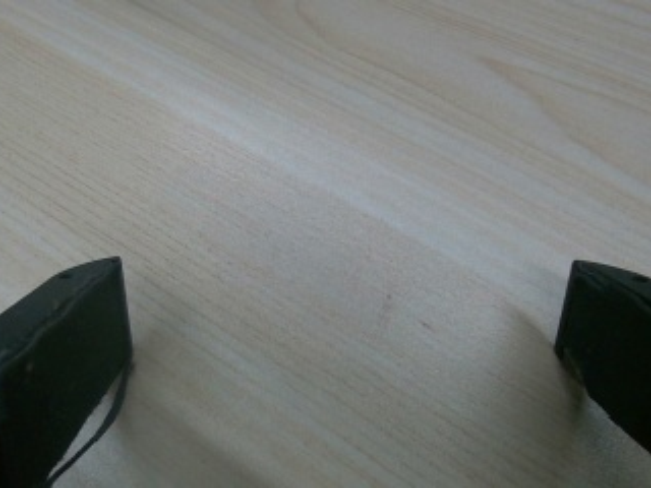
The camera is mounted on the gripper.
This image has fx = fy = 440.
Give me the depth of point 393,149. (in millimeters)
around 124 millimeters

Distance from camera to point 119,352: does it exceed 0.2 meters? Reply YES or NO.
NO

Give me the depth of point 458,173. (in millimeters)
around 122 millimeters

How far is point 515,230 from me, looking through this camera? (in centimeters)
around 11.4 centimeters

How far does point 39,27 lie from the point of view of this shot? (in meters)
around 0.141 meters

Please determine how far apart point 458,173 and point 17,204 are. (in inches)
around 4.6 inches

